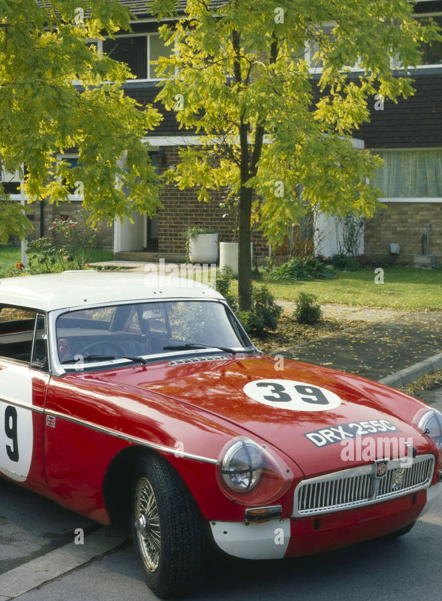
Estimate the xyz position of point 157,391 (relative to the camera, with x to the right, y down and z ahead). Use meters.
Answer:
(-0.33, 0.47, 4.88)

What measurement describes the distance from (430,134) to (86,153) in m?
13.4

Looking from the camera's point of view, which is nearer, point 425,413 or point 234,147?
point 425,413

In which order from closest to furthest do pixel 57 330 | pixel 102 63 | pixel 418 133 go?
1. pixel 57 330
2. pixel 102 63
3. pixel 418 133

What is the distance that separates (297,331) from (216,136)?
2936mm

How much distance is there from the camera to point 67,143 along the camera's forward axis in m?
11.2

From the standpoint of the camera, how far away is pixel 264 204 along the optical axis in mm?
11990

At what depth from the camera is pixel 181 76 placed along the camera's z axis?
11.6 meters

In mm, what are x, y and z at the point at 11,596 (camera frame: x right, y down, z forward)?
(-993, 1404, 4427)

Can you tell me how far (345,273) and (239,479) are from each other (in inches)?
690

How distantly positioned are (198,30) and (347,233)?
12354 mm

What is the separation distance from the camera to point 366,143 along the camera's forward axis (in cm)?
2340

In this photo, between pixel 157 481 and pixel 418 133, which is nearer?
pixel 157 481

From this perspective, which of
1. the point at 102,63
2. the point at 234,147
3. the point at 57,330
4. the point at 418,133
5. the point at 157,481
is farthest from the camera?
the point at 418,133

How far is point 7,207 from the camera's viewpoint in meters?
11.0

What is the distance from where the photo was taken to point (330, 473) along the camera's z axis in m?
4.26

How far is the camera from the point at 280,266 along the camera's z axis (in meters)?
20.6

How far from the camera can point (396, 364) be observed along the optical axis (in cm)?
1057

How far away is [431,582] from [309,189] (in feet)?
24.9

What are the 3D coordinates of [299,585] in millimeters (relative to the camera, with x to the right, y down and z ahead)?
(377, 1376, 4573)

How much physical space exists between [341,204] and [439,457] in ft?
23.5

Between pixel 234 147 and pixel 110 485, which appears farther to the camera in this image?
pixel 234 147

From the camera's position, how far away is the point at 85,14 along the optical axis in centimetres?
1296
